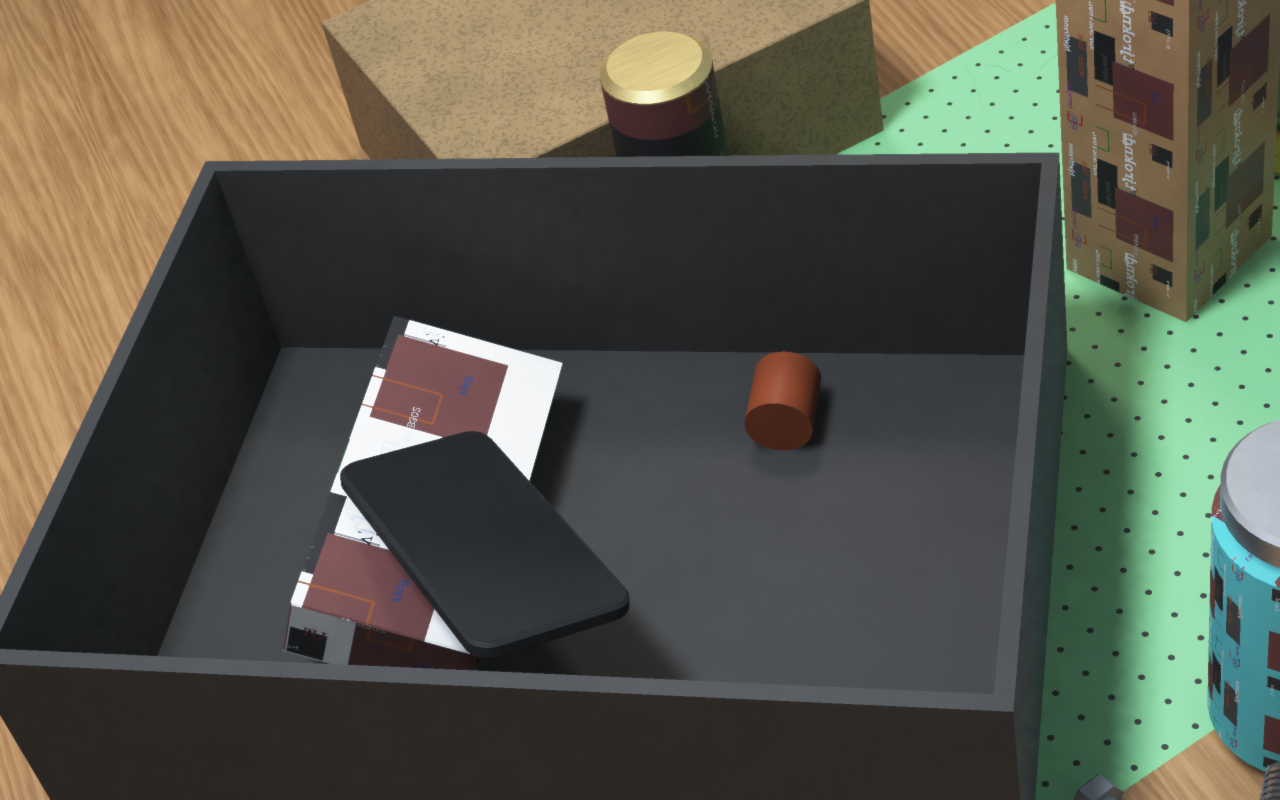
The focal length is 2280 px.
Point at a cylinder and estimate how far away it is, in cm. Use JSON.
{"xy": [783, 401], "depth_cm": 103.3}
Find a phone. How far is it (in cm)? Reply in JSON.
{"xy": [483, 544], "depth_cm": 94.4}
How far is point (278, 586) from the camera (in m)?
1.045
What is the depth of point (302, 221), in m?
1.093
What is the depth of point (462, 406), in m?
1.040
